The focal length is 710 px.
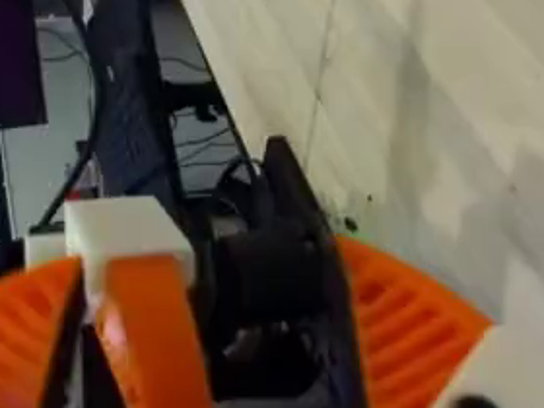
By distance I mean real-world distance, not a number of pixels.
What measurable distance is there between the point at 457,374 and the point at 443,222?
0.632 ft

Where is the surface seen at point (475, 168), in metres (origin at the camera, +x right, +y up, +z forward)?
(0.086, 0.015, 0.320)

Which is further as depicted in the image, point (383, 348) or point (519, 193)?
point (519, 193)

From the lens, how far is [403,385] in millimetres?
160

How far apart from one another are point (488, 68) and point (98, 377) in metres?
0.199

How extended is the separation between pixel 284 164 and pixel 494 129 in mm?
216

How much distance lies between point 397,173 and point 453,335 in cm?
21.6

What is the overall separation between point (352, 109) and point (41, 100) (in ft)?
6.283

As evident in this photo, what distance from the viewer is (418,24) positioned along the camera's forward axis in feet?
1.134

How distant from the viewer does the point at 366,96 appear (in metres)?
0.402

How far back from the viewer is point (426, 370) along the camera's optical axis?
0.537ft

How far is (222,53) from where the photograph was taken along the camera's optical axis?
2.061ft

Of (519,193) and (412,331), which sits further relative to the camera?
(519,193)

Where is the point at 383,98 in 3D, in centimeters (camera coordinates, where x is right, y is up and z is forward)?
(5.7, 5.5, 38.4)

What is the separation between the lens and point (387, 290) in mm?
180

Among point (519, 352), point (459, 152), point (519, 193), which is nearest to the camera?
point (519, 352)

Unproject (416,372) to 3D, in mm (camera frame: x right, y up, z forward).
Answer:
(32, -38, 163)

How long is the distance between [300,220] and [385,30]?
0.153 metres

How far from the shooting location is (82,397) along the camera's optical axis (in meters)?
0.267

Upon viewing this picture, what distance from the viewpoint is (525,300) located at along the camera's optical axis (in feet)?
0.987

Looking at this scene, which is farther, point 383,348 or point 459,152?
point 459,152

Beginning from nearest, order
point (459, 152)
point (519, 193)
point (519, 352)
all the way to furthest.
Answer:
1. point (519, 352)
2. point (519, 193)
3. point (459, 152)

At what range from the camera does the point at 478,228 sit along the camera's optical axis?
322 millimetres
